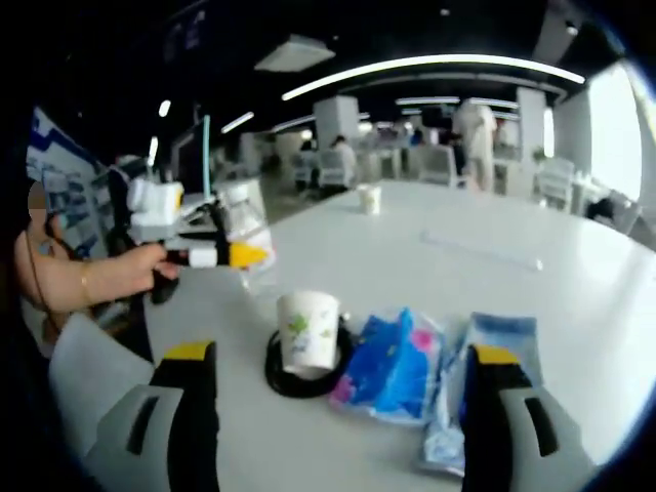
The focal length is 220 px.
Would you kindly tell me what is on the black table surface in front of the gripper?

The table surface is actually white, and it holds cups, packets and a bottle.

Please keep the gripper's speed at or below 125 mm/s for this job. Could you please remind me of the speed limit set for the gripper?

The gripper's speed limit is 125 mm/s.

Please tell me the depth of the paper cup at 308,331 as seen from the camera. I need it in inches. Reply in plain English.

Close to 8.2in.

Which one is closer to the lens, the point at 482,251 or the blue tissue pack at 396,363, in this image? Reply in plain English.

The blue tissue pack is in front.

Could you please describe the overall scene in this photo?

The photo shows a white table in a large office-like room with a dark ceiling and bright strip lights. On the table are paper cups, blue packets, a dark ring-shaped item and a clear bottle, while a hand holds a yellow-tipped device on the left. Chairs and people can be seen in the background.

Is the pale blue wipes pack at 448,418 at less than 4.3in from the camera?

no

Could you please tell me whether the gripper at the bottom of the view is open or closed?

It is open.

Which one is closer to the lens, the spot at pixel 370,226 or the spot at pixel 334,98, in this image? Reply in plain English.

the spot at pixel 370,226

